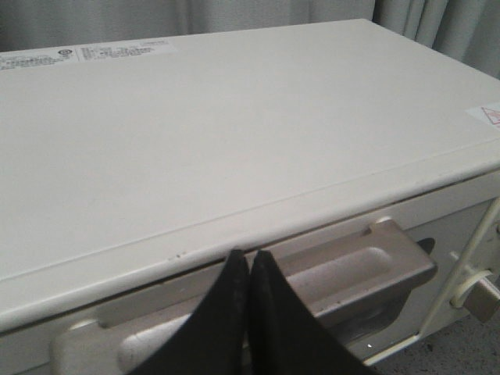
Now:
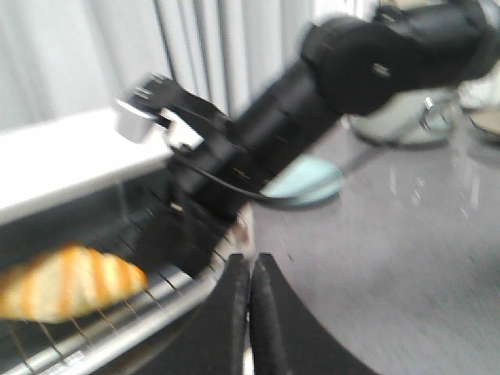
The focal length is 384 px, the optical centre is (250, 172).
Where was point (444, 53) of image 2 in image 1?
moved
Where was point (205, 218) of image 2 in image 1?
moved
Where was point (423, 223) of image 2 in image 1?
out of view
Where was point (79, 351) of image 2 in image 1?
out of view
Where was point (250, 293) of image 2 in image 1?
on the gripper
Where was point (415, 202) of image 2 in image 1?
out of view
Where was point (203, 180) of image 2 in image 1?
moved
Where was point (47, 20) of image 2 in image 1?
out of view
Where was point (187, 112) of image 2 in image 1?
moved
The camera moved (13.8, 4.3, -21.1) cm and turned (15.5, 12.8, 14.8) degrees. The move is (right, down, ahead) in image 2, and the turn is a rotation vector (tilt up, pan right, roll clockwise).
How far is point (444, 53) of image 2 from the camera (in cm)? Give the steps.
In image 1: it moved, so can't triangulate
Estimated depth ≈ 21.9 cm
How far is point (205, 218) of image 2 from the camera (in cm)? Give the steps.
In image 1: it moved, so can't triangulate
Estimated depth ≈ 26.6 cm
